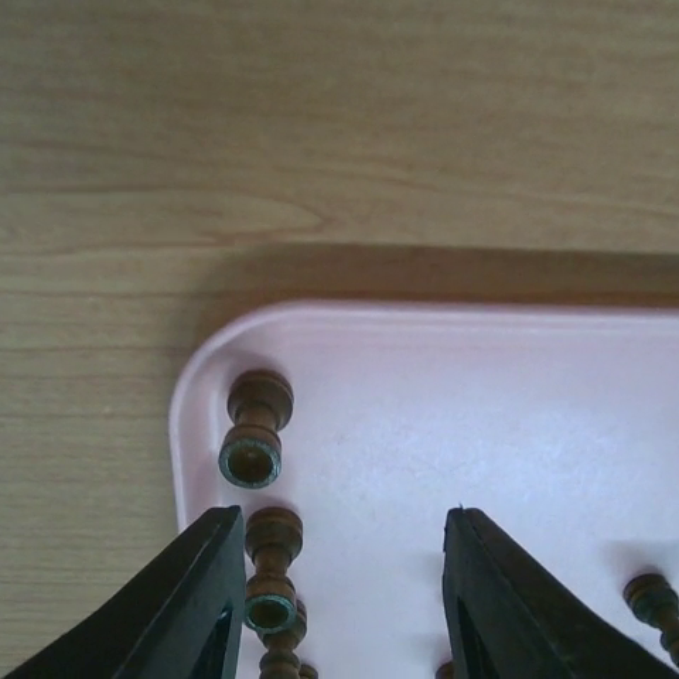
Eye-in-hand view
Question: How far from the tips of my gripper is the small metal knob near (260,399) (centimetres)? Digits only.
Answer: 5

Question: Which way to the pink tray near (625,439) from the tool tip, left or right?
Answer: right

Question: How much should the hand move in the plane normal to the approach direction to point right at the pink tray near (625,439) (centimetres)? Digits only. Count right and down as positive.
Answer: 8, 2

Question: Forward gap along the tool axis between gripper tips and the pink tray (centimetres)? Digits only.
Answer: 6

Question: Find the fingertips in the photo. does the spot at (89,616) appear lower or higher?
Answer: lower

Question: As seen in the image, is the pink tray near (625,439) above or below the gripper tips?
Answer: above

